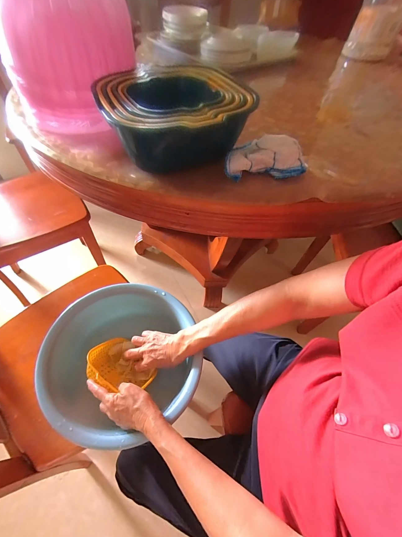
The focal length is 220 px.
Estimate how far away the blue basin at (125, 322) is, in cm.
47.6
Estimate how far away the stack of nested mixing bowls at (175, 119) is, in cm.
38.6
